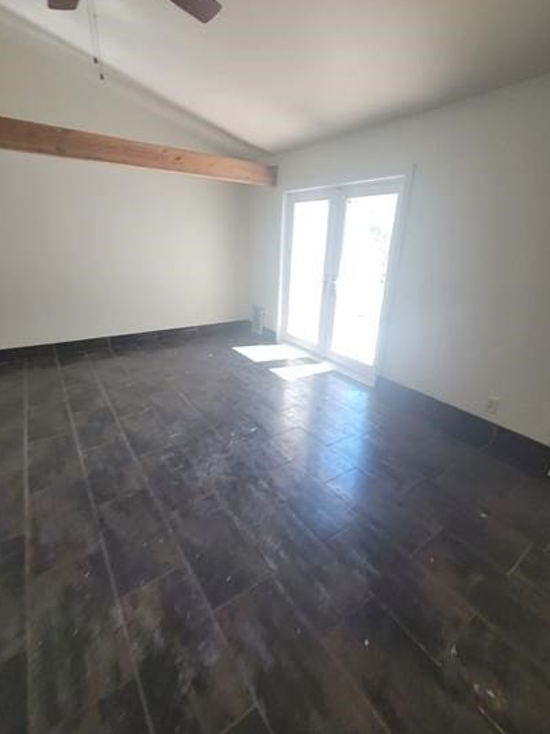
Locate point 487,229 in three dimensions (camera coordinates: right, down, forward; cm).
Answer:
(152, -99, 228)

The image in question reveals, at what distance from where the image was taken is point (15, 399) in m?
2.69

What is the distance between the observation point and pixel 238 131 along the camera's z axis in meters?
3.70

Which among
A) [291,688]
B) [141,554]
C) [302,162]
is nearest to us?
[291,688]

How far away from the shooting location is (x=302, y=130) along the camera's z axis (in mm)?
3233

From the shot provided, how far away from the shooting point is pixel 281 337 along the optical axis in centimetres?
464

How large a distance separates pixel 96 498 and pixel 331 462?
144cm

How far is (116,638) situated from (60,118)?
4.31 m

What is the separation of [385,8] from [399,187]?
1.28 metres

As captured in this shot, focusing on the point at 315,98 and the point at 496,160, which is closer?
the point at 496,160

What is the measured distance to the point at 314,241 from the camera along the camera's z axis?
155 inches

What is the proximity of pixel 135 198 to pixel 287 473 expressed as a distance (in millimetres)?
3594

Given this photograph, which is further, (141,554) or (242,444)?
(242,444)

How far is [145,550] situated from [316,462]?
113 cm

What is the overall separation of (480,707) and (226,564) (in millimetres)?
1005

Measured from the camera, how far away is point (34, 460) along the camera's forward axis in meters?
2.03

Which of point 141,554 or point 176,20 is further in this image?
point 176,20

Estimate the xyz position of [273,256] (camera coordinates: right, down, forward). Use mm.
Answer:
(-17, -1533, 4377)

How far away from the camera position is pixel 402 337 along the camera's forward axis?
2983 millimetres

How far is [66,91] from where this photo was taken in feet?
10.3

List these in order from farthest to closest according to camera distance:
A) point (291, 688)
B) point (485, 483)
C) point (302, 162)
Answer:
1. point (302, 162)
2. point (485, 483)
3. point (291, 688)

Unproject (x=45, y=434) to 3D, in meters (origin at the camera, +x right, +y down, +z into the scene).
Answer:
(-1.65, 0.48, 2.28)

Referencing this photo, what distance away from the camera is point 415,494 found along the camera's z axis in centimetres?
196
